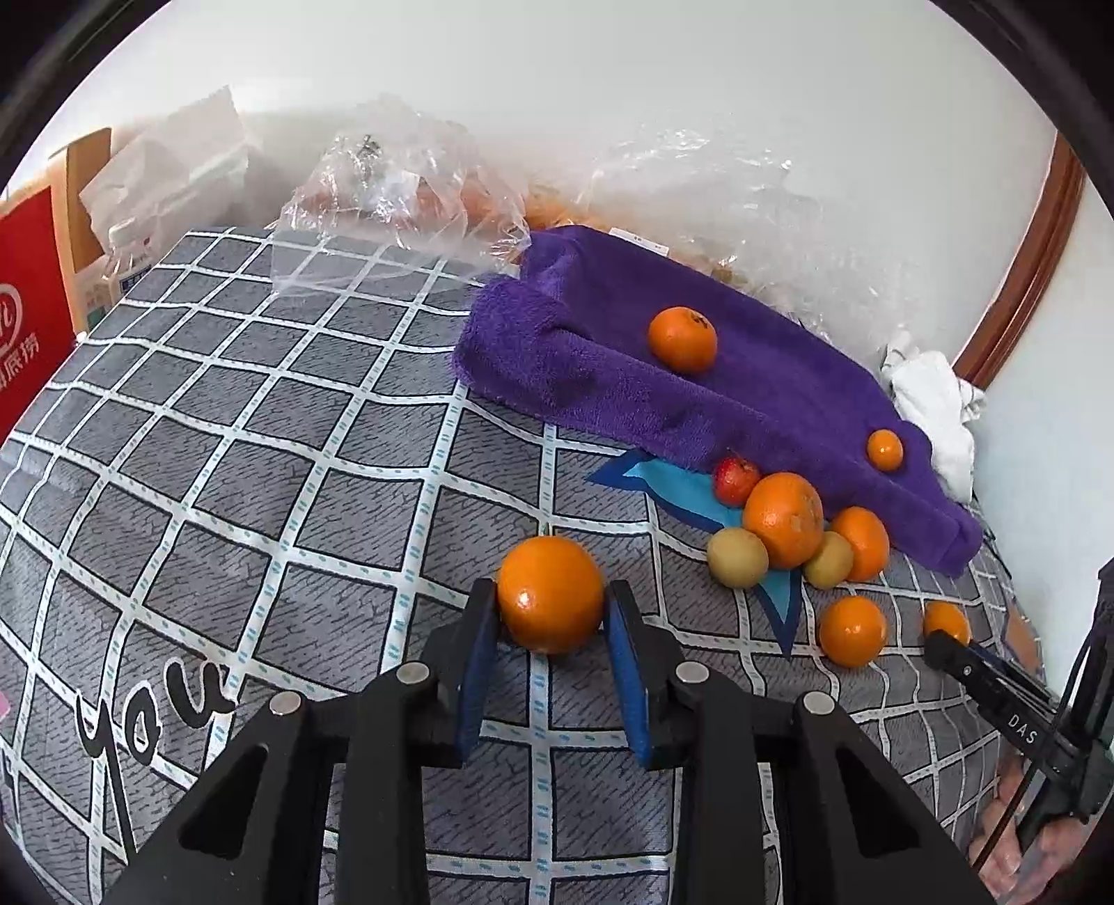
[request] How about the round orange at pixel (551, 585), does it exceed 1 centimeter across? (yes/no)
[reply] Yes
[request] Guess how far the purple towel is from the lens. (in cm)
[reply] 16.1 centimeters
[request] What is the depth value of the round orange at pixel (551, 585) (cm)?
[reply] 10.6 centimeters
